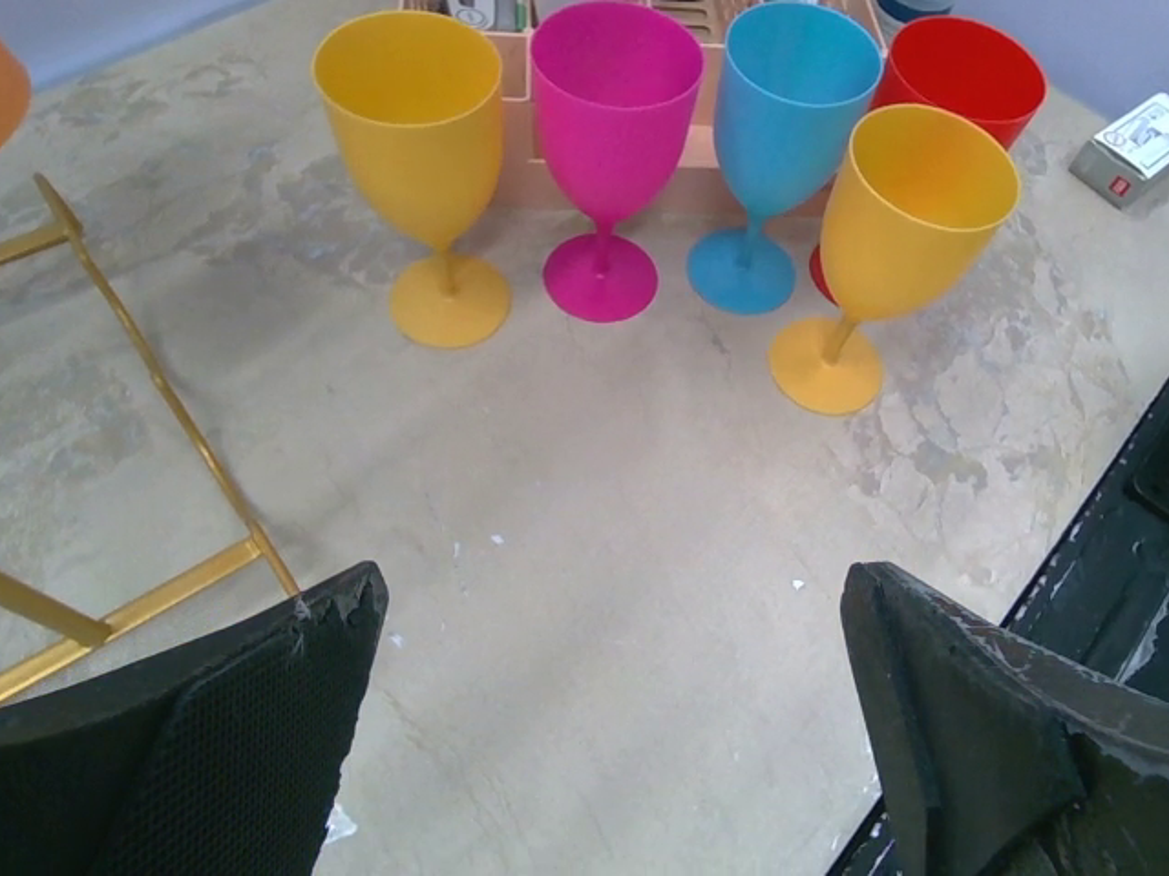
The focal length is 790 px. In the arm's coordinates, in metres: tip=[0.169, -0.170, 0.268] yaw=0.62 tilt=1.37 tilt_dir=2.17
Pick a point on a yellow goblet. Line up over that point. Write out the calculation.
Yellow goblet: pixel (925, 190)
Where the gripper would land: (593, 777)
Error right in the picture ~ 0.153 m
Error up in the picture ~ 0.267 m
Picture right, in the arm's axes = (cos(yaw), sin(yaw)) = (cos(0.62), sin(0.62)) = (0.814, 0.581)
Picture up, in the arm's axes = (-sin(yaw), cos(yaw)) = (-0.581, 0.814)
Move = error right * picture right + error up * picture up = 0.153 * (0.814, 0.581) + 0.267 * (-0.581, 0.814) = (-0.031, 0.306) m
New position = tip + move = (0.169, -0.170) + (-0.031, 0.306) = (0.138, 0.136) m
Distance to move = sqrt((-0.031)**2 + 0.306**2) = 0.308 m
Lined up already (within 0.02 m)? 0.308 >= 0.02, so no
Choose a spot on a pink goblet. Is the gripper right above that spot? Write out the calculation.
Pink goblet: pixel (612, 55)
Where the gripper would land: (593, 777)
Error right in the picture ~ -0.012 m, after correcting for the viewing angle (in raw pixels, the point is right of the landing spot)
Error up in the picture ~ 0.329 m
Picture right, in the arm's axes = (cos(yaw), sin(yaw)) = (cos(0.62), sin(0.62)) = (0.814, 0.581)
Picture up, in the arm's axes = (-sin(yaw), cos(yaw)) = (-0.581, 0.814)
Move = error right * picture right + error up * picture up = -0.012 * (0.814, 0.581) + 0.329 * (-0.581, 0.814) = (-0.201, 0.261) m
New position = tip + move = (0.169, -0.170) + (-0.201, 0.261) = (-0.032, 0.091) m
Distance to move = sqrt((-0.201)**2 + 0.261**2) = 0.329 m
Lined up (within 0.02 m)? 0.329 >= 0.02, so no
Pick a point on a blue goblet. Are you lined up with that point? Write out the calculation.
Blue goblet: pixel (802, 53)
Where the gripper would land: (593, 777)
Error right in the picture ~ 0.091 m
Error up in the picture ~ 0.351 m
Picture right, in the arm's axes = (cos(yaw), sin(yaw)) = (cos(0.62), sin(0.62)) = (0.814, 0.581)
Picture up, in the arm's axes = (-sin(yaw), cos(yaw)) = (-0.581, 0.814)
Move = error right * picture right + error up * picture up = 0.091 * (0.814, 0.581) + 0.351 * (-0.581, 0.814) = (-0.130, 0.339) m
New position = tip + move = (0.169, -0.170) + (-0.130, 0.339) = (0.039, 0.169) m
Distance to move = sqrt((-0.130)**2 + 0.339**2) = 0.363 m
Lined up (within 0.02 m)? 0.363 >= 0.02, so no
